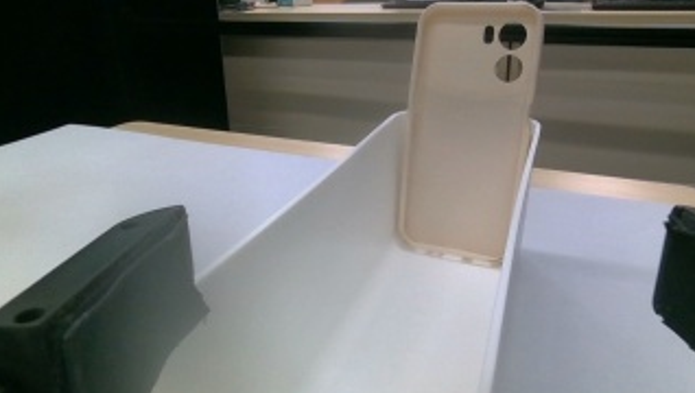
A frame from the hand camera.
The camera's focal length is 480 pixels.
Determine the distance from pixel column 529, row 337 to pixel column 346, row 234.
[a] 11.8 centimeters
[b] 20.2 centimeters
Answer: a
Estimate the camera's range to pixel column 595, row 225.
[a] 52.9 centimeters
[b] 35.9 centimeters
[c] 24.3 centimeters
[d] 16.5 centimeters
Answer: b
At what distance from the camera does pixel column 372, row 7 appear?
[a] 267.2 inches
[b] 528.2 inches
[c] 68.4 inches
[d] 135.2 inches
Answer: c
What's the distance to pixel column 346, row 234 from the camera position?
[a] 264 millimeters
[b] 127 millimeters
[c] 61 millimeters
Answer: a
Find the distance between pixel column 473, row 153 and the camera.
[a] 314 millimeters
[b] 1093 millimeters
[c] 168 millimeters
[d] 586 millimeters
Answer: a
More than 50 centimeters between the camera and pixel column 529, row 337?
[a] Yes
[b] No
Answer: b
